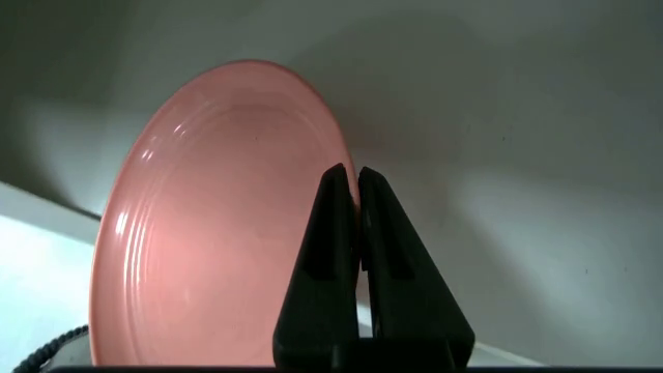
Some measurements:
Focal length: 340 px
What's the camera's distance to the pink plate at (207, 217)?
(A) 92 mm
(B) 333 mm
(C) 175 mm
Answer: C
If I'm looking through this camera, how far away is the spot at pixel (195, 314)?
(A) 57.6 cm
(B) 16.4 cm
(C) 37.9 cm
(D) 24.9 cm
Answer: B
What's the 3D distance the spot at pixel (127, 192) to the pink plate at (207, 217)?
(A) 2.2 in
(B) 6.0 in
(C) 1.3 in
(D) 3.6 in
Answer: A
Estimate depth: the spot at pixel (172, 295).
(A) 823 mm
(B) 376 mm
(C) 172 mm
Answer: C
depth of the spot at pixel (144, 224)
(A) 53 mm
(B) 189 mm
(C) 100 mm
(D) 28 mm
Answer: B
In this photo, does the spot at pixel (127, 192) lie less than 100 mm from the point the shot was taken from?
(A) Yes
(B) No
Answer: B
